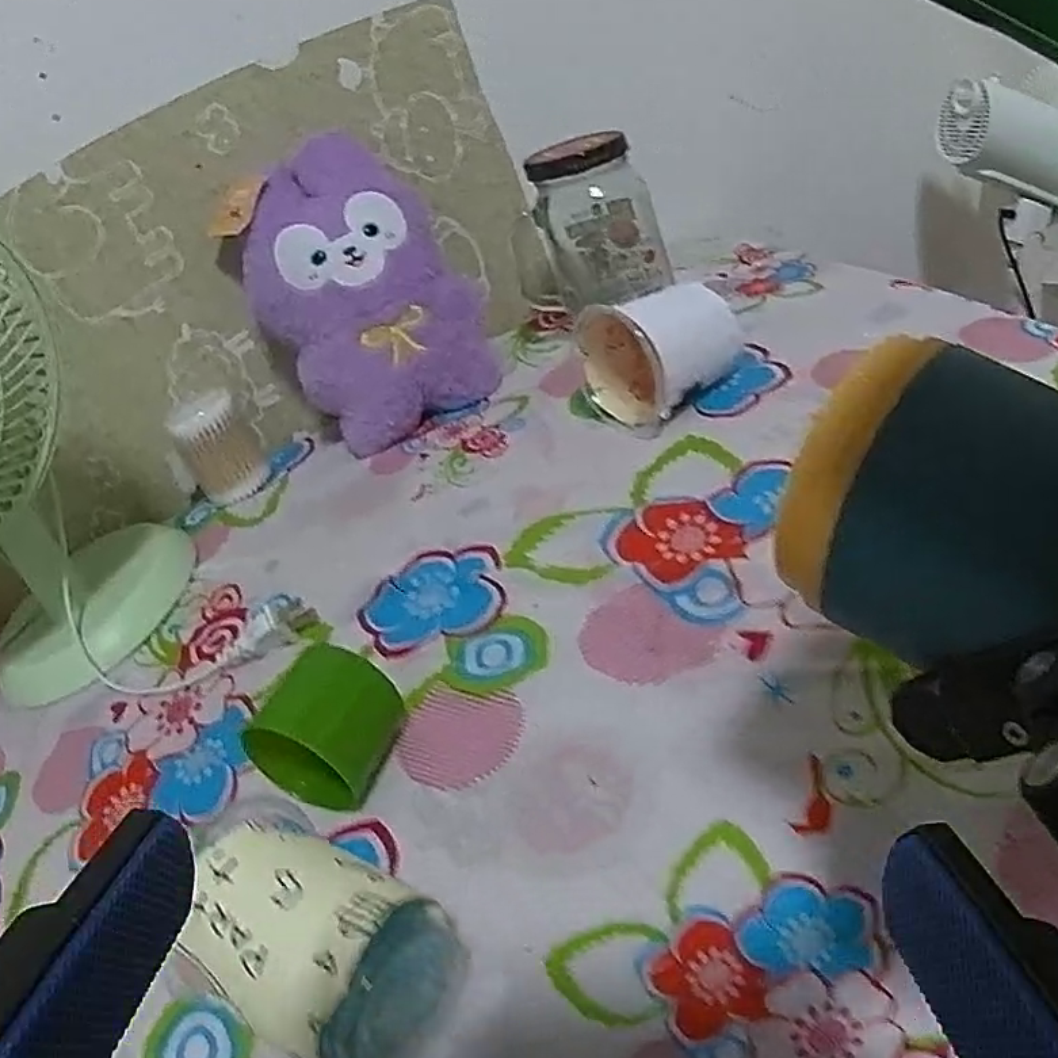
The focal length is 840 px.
Does a 4cm opening suffice to grasp the green cup at column 329, row 725 across its width?
=> No.
which one is more distant the green cup at column 329, row 725 or the cotton-swab tub
=> The cotton-swab tub.
Which one's further back, the purple plush or the white cup at column 661, row 352?
=> The purple plush.
What size is the white cup at column 661, row 352 along its longest edge? Use cm.
=> Roughly 9.6cm.
Depth reading at the cream printed cup at column 309, row 962? Use cm.
=> Roughly 19.3cm.
